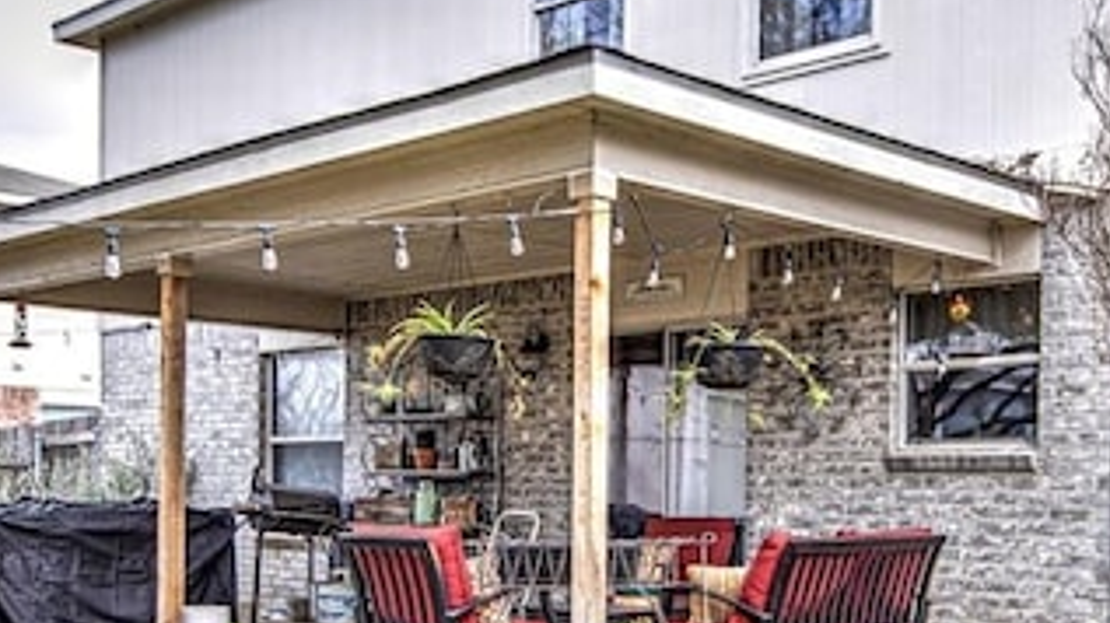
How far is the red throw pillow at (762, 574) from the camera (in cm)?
686.7
